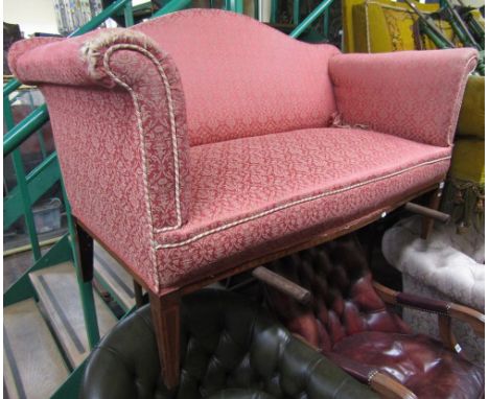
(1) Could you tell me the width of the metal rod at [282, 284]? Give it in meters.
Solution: It measures about 0.039 m.
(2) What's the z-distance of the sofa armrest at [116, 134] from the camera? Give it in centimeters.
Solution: Roughly 128.2 cm from the viewpoint.
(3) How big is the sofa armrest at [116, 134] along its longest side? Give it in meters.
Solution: Around 0.657 m long.
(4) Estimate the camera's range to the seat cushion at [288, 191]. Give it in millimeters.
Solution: The depth is 1487 mm.
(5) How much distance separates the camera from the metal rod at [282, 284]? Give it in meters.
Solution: I'd say 1.530 m.
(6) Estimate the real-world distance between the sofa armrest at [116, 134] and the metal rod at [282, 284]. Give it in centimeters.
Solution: Around 65.5 cm, point to point.
